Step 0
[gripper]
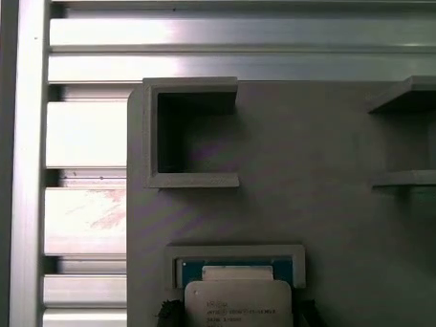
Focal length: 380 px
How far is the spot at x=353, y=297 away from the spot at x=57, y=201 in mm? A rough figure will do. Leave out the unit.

140

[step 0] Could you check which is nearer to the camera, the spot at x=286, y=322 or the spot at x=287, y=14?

spot at x=286, y=322

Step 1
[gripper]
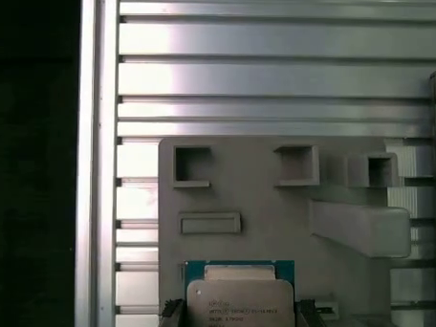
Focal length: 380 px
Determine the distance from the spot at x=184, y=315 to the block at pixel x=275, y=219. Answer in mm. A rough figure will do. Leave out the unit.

216

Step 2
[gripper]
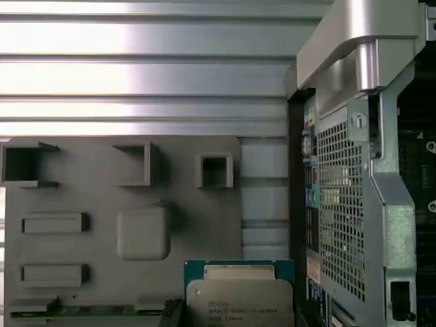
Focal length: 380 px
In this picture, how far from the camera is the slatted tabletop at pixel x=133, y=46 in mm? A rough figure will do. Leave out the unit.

367

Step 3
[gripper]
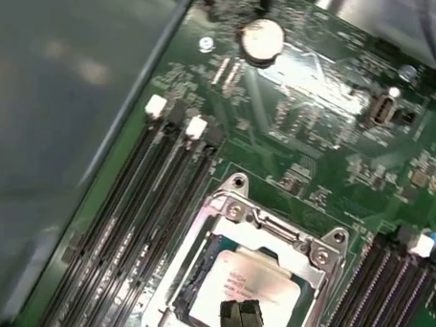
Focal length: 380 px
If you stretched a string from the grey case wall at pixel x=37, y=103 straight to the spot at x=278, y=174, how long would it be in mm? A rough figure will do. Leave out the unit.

116

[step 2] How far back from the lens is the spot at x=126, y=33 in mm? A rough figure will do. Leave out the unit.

367

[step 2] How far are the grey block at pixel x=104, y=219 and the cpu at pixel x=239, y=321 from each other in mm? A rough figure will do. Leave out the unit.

232

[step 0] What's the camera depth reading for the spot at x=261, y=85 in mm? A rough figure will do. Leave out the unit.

172

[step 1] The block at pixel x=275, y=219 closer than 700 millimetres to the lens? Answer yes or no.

yes

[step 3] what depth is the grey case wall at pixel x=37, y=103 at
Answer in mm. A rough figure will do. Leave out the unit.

109

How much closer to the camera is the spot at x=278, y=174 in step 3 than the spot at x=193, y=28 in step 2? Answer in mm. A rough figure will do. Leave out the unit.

182

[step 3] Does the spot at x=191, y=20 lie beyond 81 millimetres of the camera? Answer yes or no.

yes

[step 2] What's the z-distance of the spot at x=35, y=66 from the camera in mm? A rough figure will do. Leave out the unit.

363

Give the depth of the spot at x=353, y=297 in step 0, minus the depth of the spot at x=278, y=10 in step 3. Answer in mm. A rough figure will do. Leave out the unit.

-26

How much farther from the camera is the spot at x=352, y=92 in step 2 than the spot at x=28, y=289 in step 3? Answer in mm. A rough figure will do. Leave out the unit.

48

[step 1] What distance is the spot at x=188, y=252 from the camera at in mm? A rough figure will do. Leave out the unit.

350

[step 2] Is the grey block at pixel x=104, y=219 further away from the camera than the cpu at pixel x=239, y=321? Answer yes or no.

yes

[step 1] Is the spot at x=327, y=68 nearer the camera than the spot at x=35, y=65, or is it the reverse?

spot at x=327, y=68

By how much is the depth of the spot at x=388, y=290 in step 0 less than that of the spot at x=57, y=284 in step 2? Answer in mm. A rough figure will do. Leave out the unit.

167

